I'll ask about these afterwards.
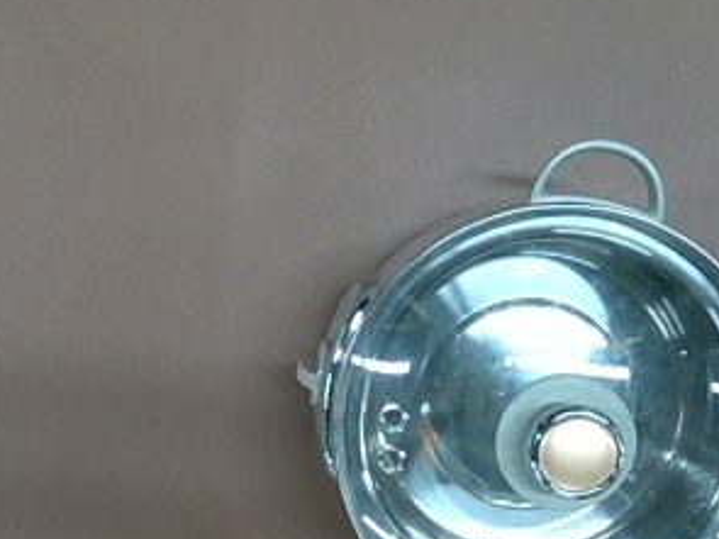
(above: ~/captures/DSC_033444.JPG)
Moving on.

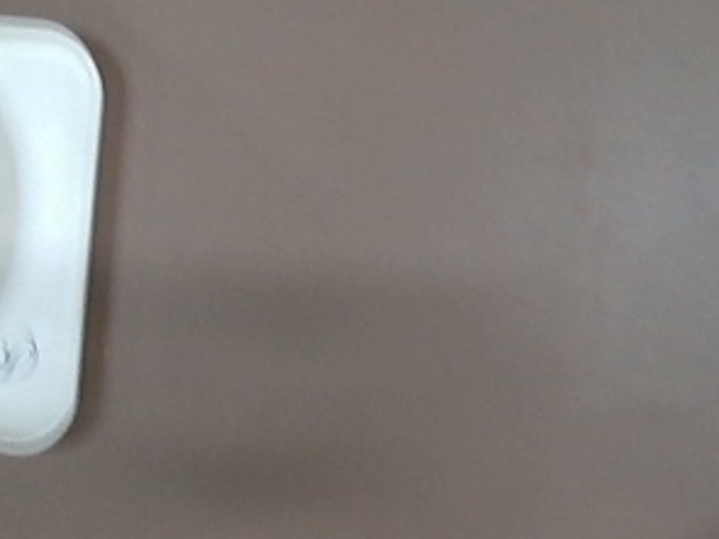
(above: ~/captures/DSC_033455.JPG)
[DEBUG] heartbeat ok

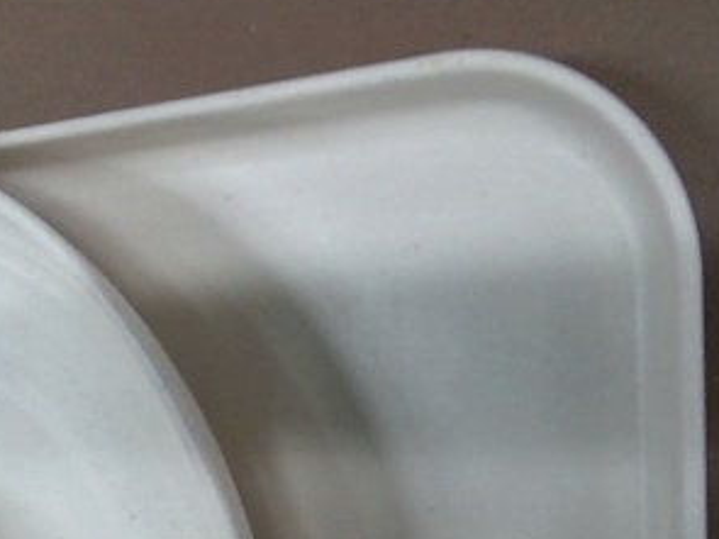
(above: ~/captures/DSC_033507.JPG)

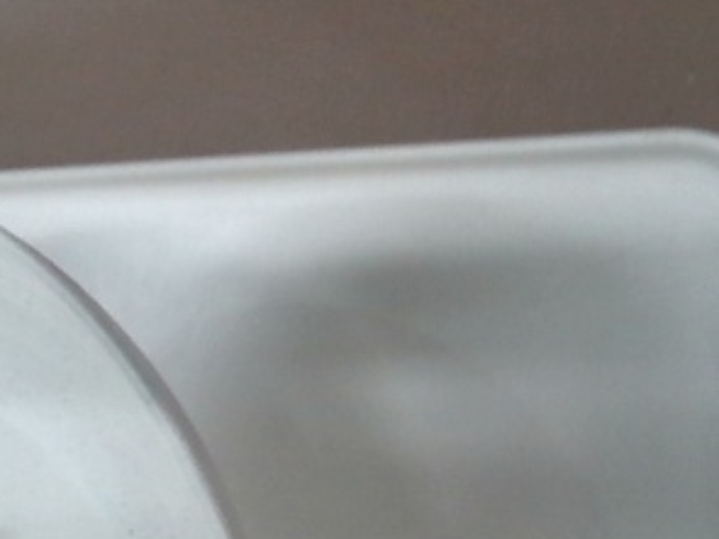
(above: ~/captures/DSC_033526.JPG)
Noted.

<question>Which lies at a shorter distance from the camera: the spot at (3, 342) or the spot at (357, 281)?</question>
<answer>The spot at (3, 342) is nearer.</answer>
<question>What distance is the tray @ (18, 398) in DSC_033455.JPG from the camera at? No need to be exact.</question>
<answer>Close to 20 inches.</answer>
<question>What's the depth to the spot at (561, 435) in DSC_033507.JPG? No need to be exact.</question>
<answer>Looks like 6 inches.</answer>
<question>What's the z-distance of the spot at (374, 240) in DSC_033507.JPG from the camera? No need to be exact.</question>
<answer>6 inches from the camera.</answer>
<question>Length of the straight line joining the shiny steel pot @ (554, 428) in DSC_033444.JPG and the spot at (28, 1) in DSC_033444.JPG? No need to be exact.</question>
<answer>Estimated: 17 inches.</answer>
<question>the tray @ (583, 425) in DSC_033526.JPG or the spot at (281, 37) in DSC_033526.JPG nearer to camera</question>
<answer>The tray @ (583, 425) in DSC_033526.JPG, by the look of it.</answer>
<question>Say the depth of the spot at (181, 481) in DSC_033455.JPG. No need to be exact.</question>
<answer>19 inches.</answer>
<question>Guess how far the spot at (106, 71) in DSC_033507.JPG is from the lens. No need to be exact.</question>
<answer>7 inches.</answer>
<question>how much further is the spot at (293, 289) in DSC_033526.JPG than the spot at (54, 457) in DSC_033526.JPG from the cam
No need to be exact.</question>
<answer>About 3 inches further away.</answer>
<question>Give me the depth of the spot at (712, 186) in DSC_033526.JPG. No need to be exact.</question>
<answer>It's about 9 inches away.</answer>
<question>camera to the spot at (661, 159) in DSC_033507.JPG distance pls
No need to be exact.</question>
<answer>The depth is 5 inches.</answer>
